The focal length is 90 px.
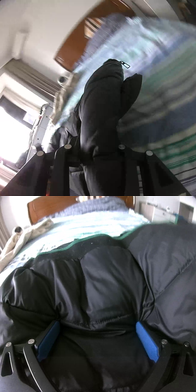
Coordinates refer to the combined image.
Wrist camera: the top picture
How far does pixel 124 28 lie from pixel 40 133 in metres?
2.410

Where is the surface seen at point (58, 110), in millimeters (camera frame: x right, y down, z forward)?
(-350, 109, 765)

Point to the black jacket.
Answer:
[103,105]

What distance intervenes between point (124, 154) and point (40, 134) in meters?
2.226

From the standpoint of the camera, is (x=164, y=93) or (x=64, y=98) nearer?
(x=164, y=93)

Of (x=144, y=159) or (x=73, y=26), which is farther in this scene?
(x=73, y=26)

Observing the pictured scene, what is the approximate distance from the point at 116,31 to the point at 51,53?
152.3 cm

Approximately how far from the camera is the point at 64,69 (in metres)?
2.071

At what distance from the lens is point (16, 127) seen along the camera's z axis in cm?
185.3

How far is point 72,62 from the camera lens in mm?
1781

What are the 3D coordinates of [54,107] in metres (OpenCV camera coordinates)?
(-0.442, 0.092, 0.861)

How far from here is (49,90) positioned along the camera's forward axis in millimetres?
2196

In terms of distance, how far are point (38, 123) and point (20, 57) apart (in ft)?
6.398

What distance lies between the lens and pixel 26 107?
221.2 cm

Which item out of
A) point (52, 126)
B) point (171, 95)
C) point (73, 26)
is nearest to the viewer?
point (171, 95)

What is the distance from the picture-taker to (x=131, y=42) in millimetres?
462

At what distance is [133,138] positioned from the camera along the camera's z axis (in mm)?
154

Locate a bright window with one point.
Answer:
(5, 128)

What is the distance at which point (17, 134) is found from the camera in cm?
179.1
